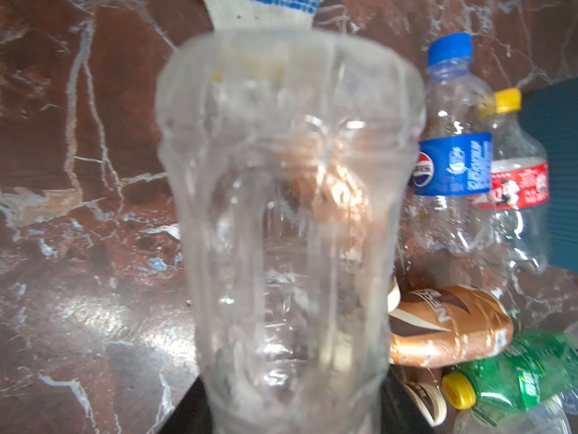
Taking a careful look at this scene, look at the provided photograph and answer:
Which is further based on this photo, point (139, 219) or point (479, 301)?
point (479, 301)

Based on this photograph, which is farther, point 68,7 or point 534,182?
point 534,182

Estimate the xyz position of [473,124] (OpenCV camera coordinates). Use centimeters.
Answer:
(13.8, -6.5, 19.1)

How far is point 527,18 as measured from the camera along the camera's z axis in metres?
0.281

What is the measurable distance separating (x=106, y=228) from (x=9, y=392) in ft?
0.322

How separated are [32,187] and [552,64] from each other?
51.0 centimetres

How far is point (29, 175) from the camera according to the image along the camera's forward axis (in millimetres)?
145

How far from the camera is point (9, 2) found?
0.444 ft

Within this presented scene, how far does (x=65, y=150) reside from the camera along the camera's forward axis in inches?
5.88

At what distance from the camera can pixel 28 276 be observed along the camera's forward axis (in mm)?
149

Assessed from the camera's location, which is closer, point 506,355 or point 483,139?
point 483,139

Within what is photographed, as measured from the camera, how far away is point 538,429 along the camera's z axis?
10.74 inches

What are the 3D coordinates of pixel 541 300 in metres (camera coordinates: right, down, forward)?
(0.350, 0.109, 0.352)

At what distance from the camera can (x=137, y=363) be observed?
17.4 centimetres

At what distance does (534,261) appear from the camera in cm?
23.4

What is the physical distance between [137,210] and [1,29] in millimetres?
103

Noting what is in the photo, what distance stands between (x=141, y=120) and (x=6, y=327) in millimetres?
129

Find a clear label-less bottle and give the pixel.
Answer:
(289, 233)
